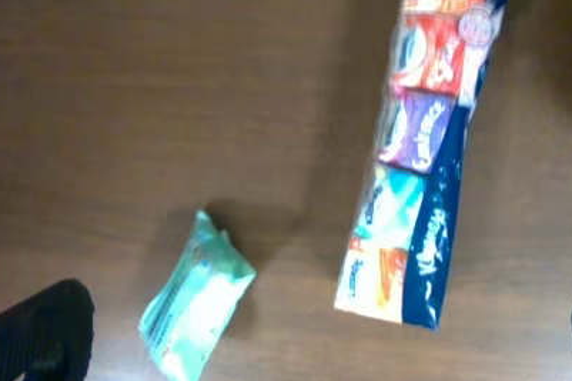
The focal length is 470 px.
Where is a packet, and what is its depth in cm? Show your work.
Pixel: (186, 317)
Opposite edges: (159, 369), (228, 239)
Apparent size = √((228 − 159)² + (369 − 239)²) = 147 px
True size ≈ 10.5 cm
Depth = focal length × true size / apparent size = 470 × 10.5 / 147 = 33.6 cm
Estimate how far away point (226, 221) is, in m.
0.385
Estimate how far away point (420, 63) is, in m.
0.319
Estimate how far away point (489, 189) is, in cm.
37.0
